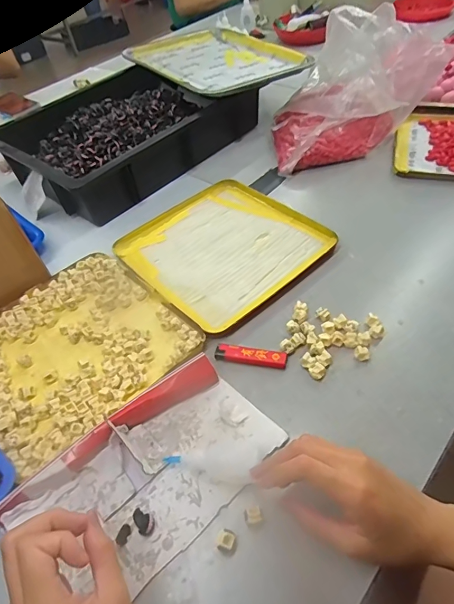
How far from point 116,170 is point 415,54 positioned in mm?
487

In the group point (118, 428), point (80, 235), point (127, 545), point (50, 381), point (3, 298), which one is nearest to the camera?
point (127, 545)

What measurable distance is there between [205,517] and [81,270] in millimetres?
358

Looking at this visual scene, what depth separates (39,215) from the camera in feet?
2.229

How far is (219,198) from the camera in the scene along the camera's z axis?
0.657 meters

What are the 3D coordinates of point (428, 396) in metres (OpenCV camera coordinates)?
(0.202, 0.095, 0.410)

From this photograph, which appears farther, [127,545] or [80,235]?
[80,235]

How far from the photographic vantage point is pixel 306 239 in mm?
572

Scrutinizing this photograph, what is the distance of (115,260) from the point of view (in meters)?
0.565

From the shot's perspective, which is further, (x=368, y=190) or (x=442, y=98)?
(x=442, y=98)

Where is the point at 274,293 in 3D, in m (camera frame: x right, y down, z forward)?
(0.061, -0.011, 0.528)

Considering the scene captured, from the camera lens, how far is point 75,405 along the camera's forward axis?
1.396 ft

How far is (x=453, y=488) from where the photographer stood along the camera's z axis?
3.341ft

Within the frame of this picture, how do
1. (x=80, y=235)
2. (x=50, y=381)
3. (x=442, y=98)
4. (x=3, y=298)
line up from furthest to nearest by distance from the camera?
(x=442, y=98)
(x=80, y=235)
(x=3, y=298)
(x=50, y=381)

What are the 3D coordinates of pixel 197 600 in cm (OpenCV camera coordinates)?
(-2.3, 23.1, 31.7)

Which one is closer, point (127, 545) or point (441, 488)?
point (127, 545)

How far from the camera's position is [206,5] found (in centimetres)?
144.7

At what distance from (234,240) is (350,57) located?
1.107 feet

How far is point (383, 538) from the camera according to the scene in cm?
28.6

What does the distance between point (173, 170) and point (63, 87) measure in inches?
22.53

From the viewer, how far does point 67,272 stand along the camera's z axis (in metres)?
0.559

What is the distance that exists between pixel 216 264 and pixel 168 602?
37.8cm

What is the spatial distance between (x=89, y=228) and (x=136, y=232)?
0.083 m
